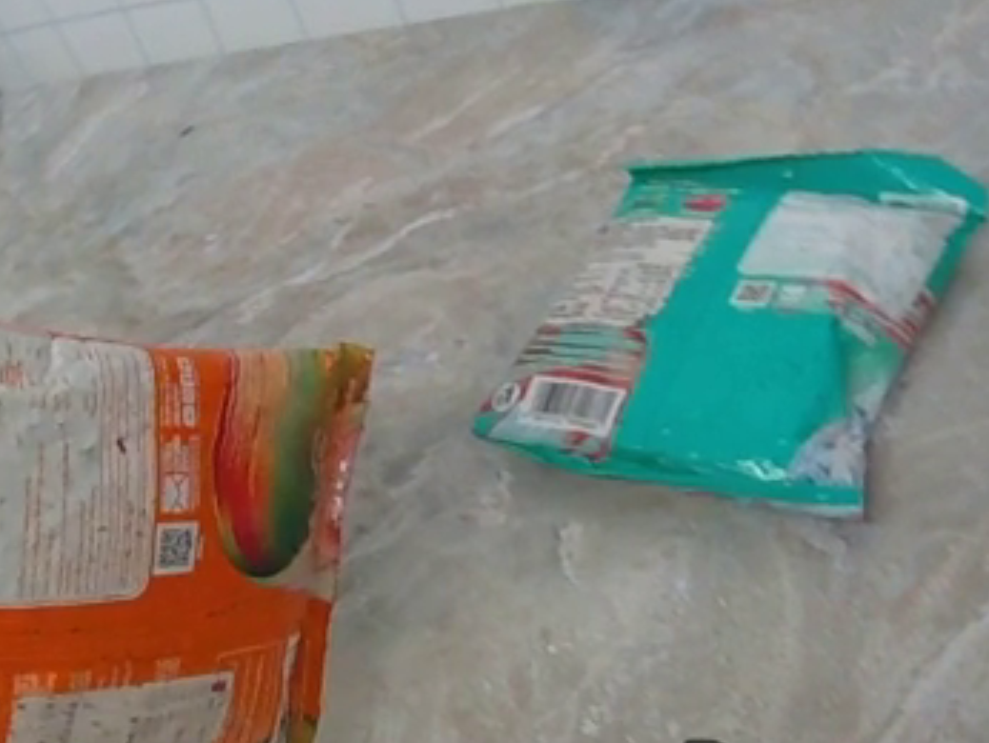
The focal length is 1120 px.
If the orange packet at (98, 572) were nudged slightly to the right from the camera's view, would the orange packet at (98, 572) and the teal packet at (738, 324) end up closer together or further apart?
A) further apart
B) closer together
B) closer together
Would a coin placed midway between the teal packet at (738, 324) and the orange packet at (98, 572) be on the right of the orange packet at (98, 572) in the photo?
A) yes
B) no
A) yes
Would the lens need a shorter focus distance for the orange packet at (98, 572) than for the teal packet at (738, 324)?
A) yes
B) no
A) yes
